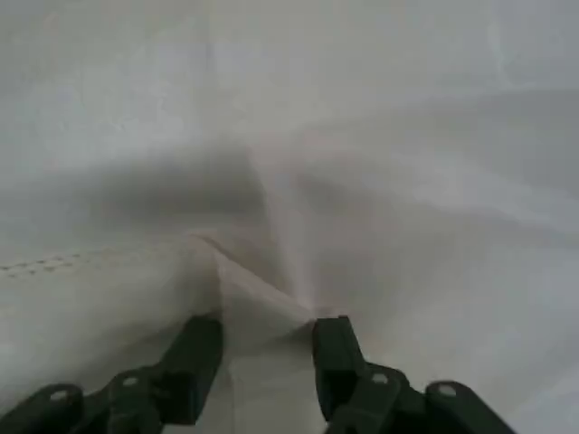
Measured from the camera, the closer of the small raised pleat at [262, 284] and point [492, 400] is the small raised pleat at [262, 284].
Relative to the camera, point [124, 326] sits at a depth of 155mm.
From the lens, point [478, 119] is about 187mm away.
